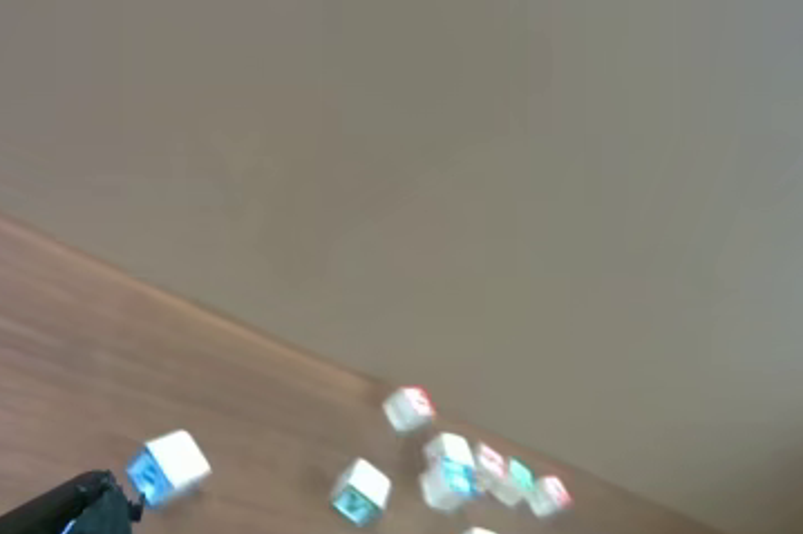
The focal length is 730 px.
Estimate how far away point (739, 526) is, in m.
1.028
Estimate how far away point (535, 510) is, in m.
0.735
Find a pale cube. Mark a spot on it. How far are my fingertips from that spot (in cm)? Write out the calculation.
Where the fingertips would meet: pixel (480, 509), depth ≈ 9.5 cm
Pale cube: pixel (168, 465), depth ≈ 43.8 cm
Ahead = object depth - fingertip depth = 43.8 - 9.5 = 34.3 cm
Right of the fingertips ≈ -19.2 cm
Down from the fingertips ≈ 9.6 cm
Straight-line distance = √(ahead² + right² + down²) = √(34.3² + (-19.2)² + 9.6²) = 40.5 cm
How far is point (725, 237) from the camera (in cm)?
66.3
